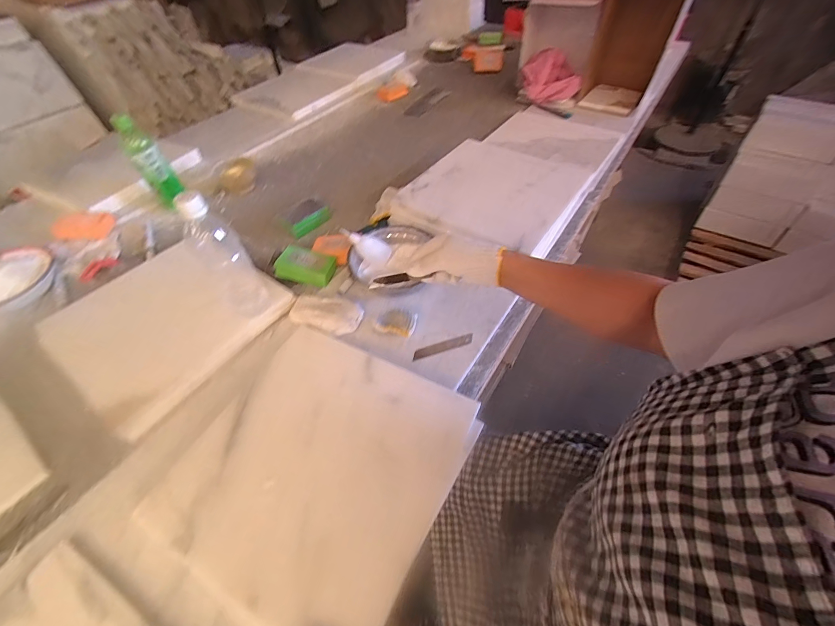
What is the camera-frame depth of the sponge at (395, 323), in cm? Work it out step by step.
Edge pixels: (376, 318), (416, 325)
True span across the line of sight ~ 6.5 cm
Span in the image = sqrt((416 - 376)**2 + (325 - 318)**2) = 41 px
Focal length ~ 360 px
Distance from the camera = focal length * true span / span in the image = 360 * 6.5 / 41 = 57.1 cm
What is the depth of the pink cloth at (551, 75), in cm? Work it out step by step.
Edge pixels: (521, 78), (581, 78)
True span across the line of sight ~ 17.7 cm
Span in the image = 581 - 521 = 60 px
Distance from the camera = focal length * true span / span in the image = 360 * 17.7 / 60 = 106.2 cm
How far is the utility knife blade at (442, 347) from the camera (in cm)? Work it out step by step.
Edge pixels: (412, 356), (472, 337)
True span across the line of sight ~ 9.7 cm
Span in the image = sqrt((472 - 412)**2 + (356 - 337)**2) = 63 px
Distance from the camera = focal length * true span / span in the image = 360 * 9.7 / 63 = 55.4 cm
